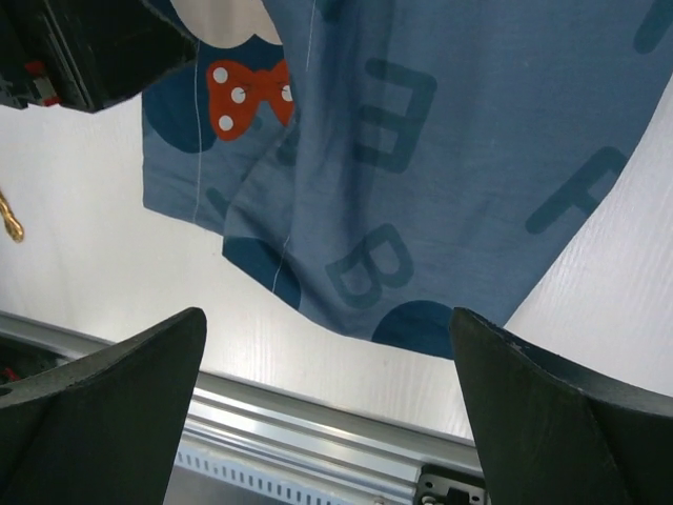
Input: The gold spoon located at (x=13, y=226) closer than 20 centimeters to the fingertips? True or false?
Output: false
